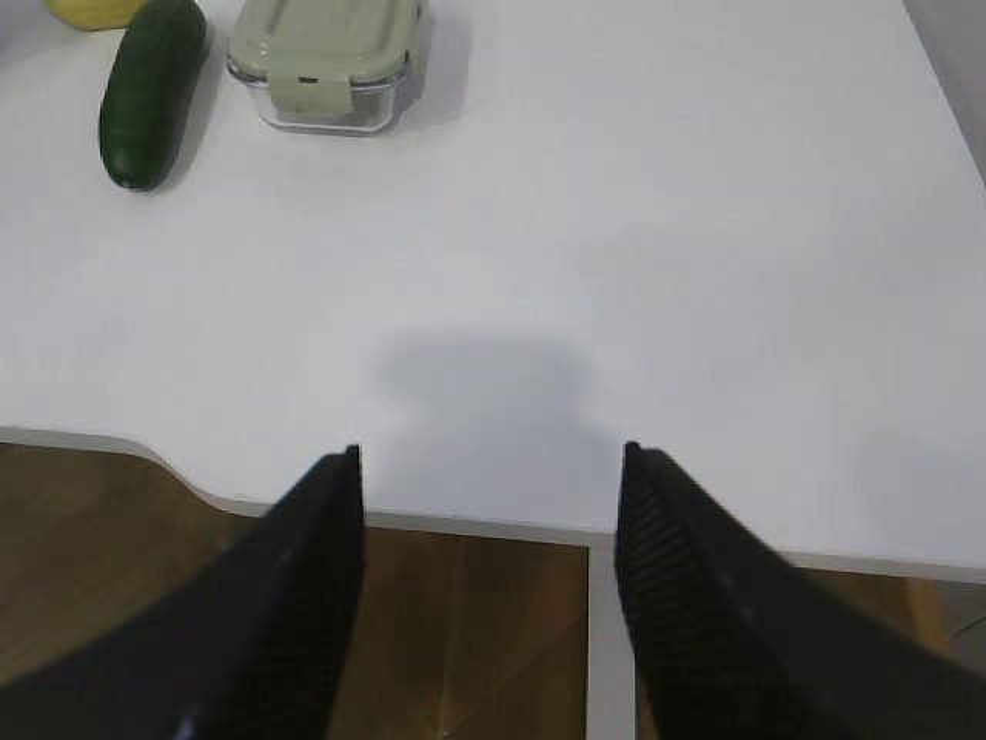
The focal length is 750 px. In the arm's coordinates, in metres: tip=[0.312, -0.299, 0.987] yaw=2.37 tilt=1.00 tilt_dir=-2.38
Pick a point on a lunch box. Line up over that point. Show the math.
Lunch box: at (327, 62)
Going straight down, the gripper lands at: (451, 696)
Error right in the image ≈ -0.073 m
Error up in the image ≈ 0.315 m
Image right, in the arm's axes = (cos(yaw), sin(yaw)) = (cos(2.37), sin(2.37)) = (-0.717, 0.697)
Image up, in the arm's axes = (-sin(yaw), cos(yaw)) = (-0.697, -0.717)
Move = error right × image right + error up × image up = -0.073 × (-0.717, 0.697) + 0.315 × (-0.697, -0.717) = (-0.167, -0.277) m
Target = tip + move = (0.312, -0.299) + (-0.167, -0.277) = (0.145, -0.576) m
Distance to move = √((-0.167)² + (-0.277)²) = 0.323 m
Lined up already (within 0.02 m)? 0.323 ≥ 0.02, so no
